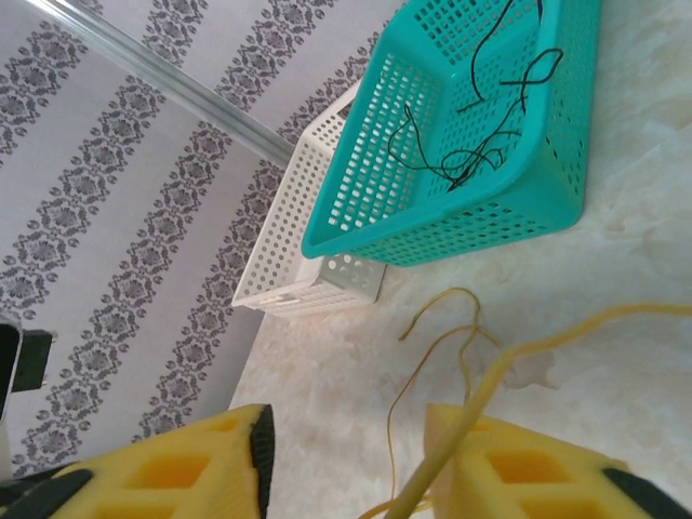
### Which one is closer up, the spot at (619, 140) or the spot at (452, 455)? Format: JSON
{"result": "spot at (452, 455)"}

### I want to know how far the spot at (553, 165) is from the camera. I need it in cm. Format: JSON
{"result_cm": 25.7}

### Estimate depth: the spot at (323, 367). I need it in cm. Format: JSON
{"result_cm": 49.2}

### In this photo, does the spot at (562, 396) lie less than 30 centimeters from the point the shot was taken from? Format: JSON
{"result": true}

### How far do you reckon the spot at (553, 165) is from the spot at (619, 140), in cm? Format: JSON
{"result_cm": 9.1}

